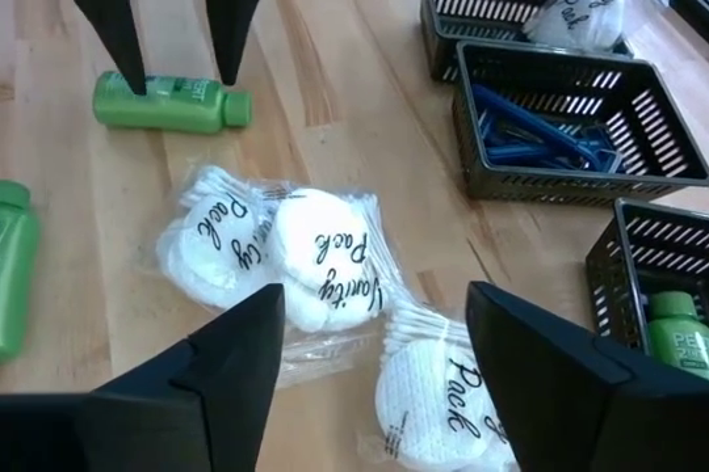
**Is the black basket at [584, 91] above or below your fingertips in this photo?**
above

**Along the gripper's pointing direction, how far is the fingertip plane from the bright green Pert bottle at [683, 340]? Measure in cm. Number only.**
10.5

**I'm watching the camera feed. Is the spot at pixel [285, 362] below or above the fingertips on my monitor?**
below

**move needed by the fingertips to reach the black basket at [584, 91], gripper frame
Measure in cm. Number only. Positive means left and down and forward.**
[-17.4, -4.3, +25.0]

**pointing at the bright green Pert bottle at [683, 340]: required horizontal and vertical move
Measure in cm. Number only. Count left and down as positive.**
[-17.9, +8.4]

